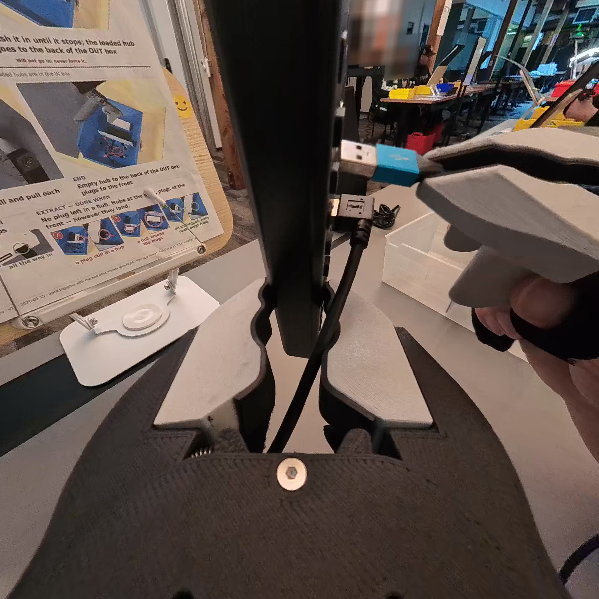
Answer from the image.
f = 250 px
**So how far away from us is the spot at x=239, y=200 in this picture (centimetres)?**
276.1 cm.

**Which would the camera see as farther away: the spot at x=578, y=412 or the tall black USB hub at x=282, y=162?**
The spot at x=578, y=412.

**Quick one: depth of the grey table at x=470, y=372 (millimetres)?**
361 mm.

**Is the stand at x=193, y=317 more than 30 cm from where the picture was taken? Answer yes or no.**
Yes.

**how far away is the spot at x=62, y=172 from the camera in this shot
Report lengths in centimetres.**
26.0 cm.

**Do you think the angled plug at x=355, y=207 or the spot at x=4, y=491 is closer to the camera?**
The angled plug at x=355, y=207.

